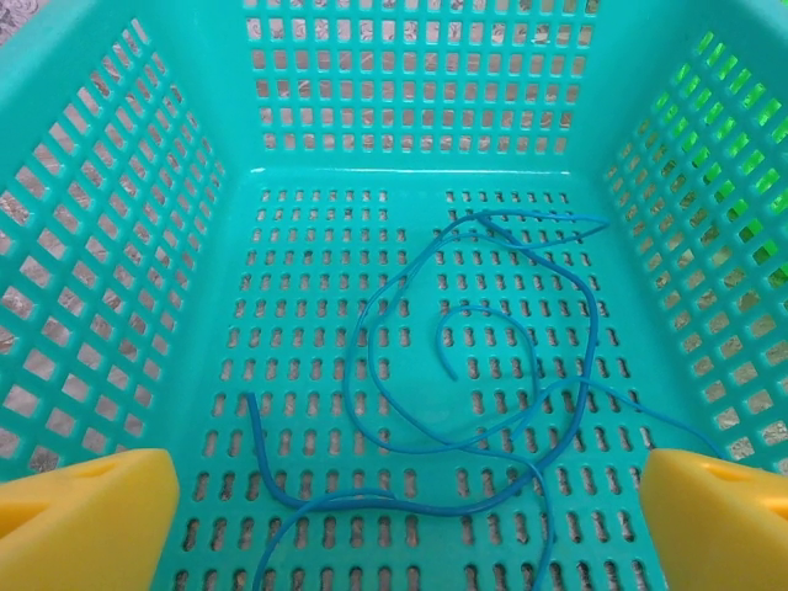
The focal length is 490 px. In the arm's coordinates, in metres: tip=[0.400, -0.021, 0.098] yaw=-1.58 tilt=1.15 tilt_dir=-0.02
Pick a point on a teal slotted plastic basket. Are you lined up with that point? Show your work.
Teal slotted plastic basket: at (111, 246)
Where the gripper would land if lowered straight down: (400, 565)
Error right in the image: about -0.101 m
Error up in the image: about 0.084 m
Image right, in the arm's axes = (cos(yaw), sin(yaw)) = (cos(-1.58), sin(-1.58)) = (-0.009, -1.000)
Image up, in the arm's axes = (-sin(yaw), cos(yaw)) = (1.000, -0.009)
Move = error right * image right + error up * image up = -0.101 * (-0.009, -1.000) + 0.084 * (1.000, -0.009) = (0.085, 0.100) m
Goal = tip + move = (0.400, -0.021) + (0.085, 0.100) = (0.485, 0.079) m
Distance to move = sqrt(0.085^2 + 0.100^2) = 0.131 m
Lined up (within 0.02 m)? 0.131 >= 0.02, so no
